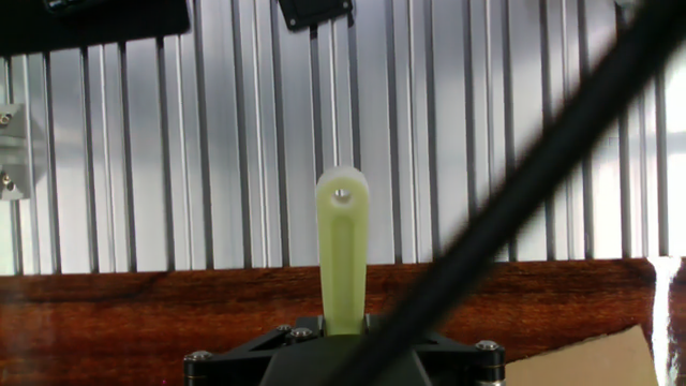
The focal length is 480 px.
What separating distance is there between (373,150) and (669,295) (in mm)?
345

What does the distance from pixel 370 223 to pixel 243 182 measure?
0.457ft

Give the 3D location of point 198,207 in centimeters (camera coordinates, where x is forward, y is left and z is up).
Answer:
(50.7, 15.5, -0.8)

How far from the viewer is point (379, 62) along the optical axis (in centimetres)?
50.6

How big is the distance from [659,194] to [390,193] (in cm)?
28.1

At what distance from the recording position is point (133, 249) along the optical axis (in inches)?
19.98

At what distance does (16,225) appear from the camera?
504 mm

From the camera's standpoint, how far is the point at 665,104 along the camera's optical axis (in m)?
0.506

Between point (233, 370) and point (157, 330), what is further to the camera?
point (157, 330)

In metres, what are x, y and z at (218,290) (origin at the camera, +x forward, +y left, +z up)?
(0.505, 0.134, -0.094)

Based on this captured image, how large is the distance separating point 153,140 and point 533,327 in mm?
441

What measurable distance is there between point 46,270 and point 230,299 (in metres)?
0.193

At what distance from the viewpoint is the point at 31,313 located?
504 millimetres

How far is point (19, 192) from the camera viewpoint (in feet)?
1.620

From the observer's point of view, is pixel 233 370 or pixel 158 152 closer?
pixel 233 370

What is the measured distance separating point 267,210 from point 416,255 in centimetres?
16.3

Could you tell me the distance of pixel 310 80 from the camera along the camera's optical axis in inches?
19.91

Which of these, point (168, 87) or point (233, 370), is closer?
point (233, 370)

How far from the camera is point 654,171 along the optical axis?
507mm

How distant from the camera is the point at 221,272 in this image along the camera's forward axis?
1.657ft

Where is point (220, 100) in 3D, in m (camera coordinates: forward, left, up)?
(0.505, 0.132, 0.104)
